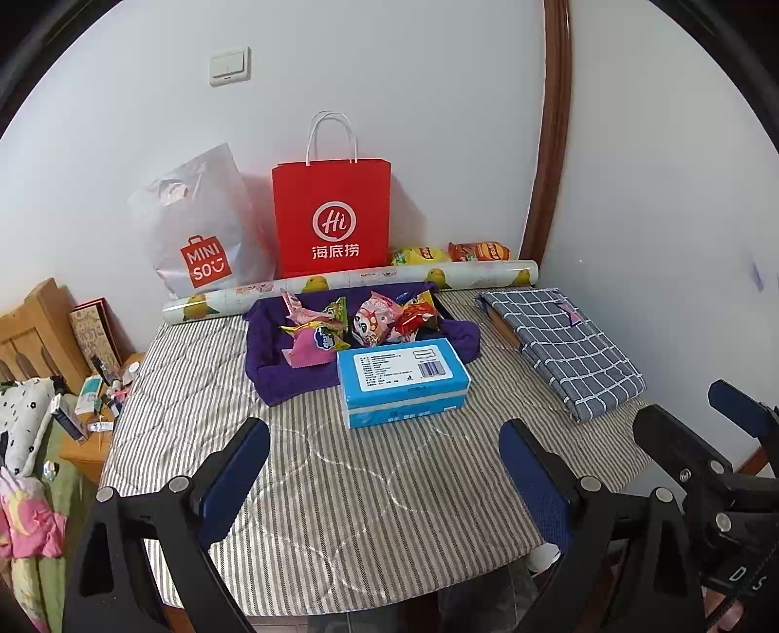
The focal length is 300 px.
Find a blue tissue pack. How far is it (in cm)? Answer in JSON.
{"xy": [388, 383], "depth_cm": 34.8}
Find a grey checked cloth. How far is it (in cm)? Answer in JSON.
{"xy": [577, 359], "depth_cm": 44.8}
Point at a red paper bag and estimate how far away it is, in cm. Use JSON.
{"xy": [331, 207], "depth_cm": 52.6}
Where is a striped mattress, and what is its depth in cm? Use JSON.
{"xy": [380, 515], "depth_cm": 27.3}
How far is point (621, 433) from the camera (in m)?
0.344
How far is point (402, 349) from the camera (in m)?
0.397
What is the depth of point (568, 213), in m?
0.653
